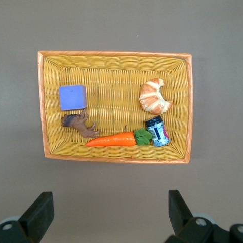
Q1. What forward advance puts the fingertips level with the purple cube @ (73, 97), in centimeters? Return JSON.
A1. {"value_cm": 35.5}

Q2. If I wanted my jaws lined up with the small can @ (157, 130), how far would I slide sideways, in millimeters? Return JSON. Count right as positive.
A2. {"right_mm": 102}

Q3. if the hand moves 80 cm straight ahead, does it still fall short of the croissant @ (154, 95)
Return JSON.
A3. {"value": false}

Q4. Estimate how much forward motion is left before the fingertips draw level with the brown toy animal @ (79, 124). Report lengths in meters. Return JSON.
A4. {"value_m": 0.386}

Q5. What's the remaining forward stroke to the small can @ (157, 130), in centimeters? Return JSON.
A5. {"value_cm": 36.0}

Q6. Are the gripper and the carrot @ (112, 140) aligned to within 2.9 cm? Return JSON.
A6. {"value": false}

